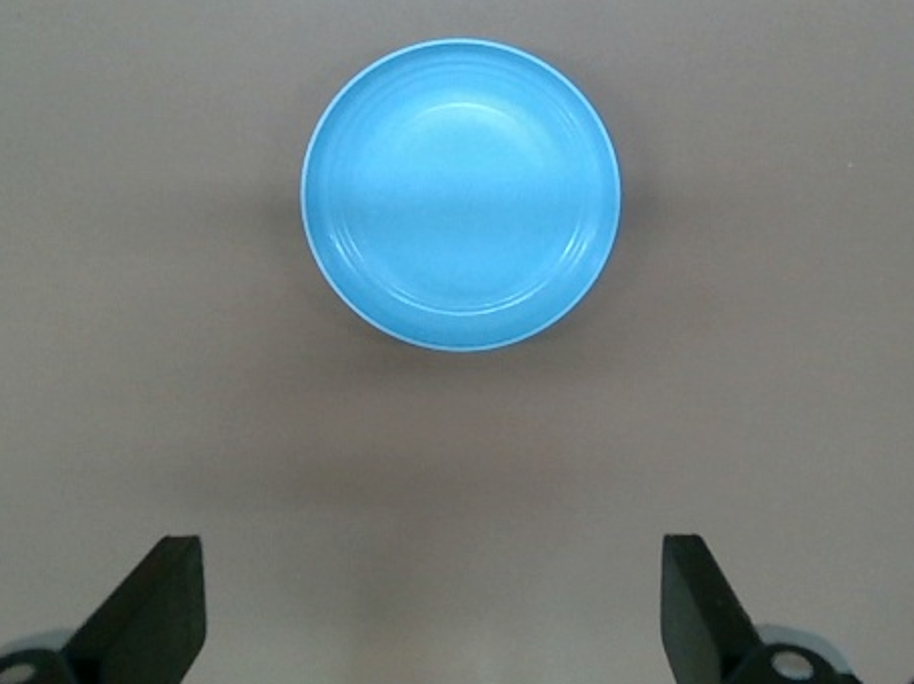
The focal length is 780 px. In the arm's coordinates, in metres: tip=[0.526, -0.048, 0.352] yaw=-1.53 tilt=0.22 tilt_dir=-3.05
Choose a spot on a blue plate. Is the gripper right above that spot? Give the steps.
Blue plate: pixel (462, 176)
Where the gripper would land: (459, 189)
Error right in the image ≈ 0.002 m
Error up in the image ≈ 0.009 m
Image right, in the arm's axes = (cos(yaw), sin(yaw)) = (cos(-1.53), sin(-1.53)) = (0.041, -0.999)
Image up, in the arm's axes = (-sin(yaw), cos(yaw)) = (0.999, 0.041)
Move = error right * image right + error up * image up = 0.002 * (0.041, -0.999) + 0.009 * (0.999, 0.041) = (0.009, -0.002) m
Target = tip + move = (0.526, -0.048) + (0.009, -0.002) = (0.535, -0.050) m
Length of the move = sqrt(0.009^2 + (-0.002)^2) = 0.009 m
Lined up (within 0.02 m)? 0.009 < 0.02, so yes
